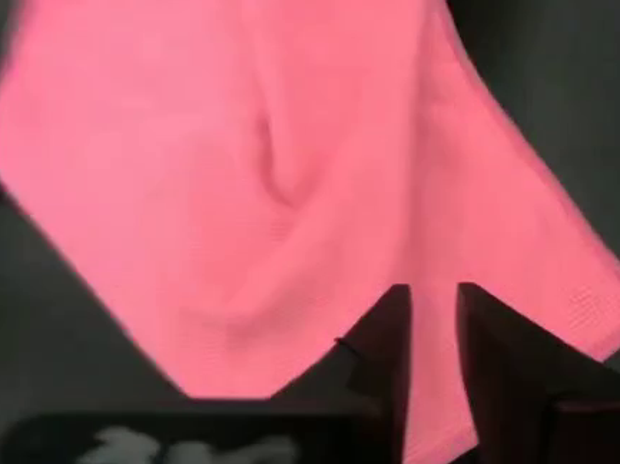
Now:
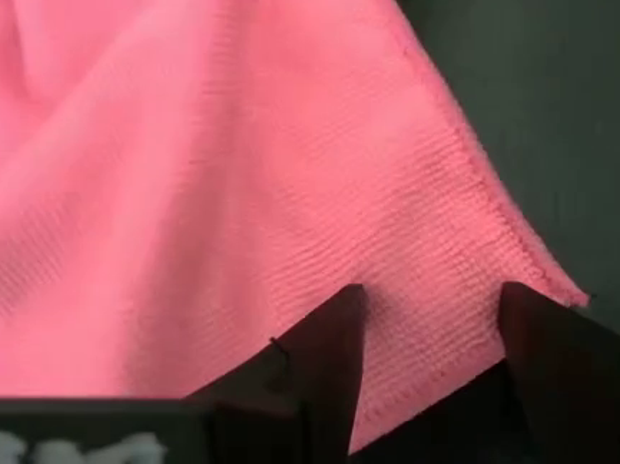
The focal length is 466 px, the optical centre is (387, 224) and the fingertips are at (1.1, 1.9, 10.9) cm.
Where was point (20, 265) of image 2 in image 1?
[298, 304]
